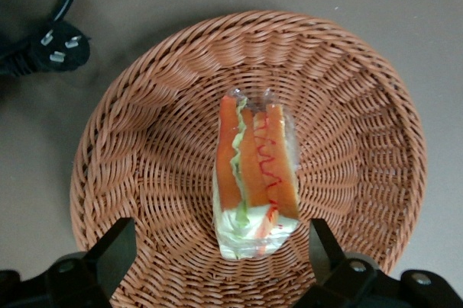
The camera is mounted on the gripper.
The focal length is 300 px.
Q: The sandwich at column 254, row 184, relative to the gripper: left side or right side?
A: right
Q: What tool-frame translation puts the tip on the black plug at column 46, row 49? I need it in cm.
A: left 12.9 cm / up 10.0 cm / forward 6.2 cm
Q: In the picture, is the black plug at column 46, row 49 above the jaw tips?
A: yes
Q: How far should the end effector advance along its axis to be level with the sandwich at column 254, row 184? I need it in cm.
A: roughly 1.1 cm
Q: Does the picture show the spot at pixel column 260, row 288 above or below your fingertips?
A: below
